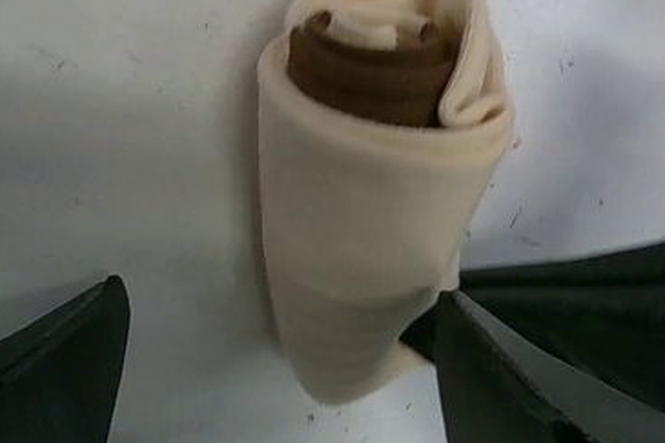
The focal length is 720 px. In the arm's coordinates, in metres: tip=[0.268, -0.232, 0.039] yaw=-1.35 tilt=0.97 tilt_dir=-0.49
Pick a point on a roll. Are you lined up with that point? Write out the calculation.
Roll: pixel (376, 195)
Where the gripper would land if it went straight down: (199, 272)
Error right in the image ≈ 0.009 m
Error up in the image ≈ 0.024 m
Image right, in the arm's axes = (cos(yaw), sin(yaw)) = (cos(-1.35), sin(-1.35)) = (0.219, -0.976)
Image up, in the arm's axes = (-sin(yaw), cos(yaw)) = (0.976, 0.219)
Move = error right × image right + error up × image up = 0.009 × (0.219, -0.976) + 0.024 × (0.976, 0.219) = (0.025, -0.004) m
New position = tip + move = (0.268, -0.232) + (0.025, -0.004) = (0.293, -0.236) m
Length of the move = √(0.025² + (-0.004)²) = 0.025 m
Lined up (within 0.02 m)? 0.025 ≥ 0.02, so no
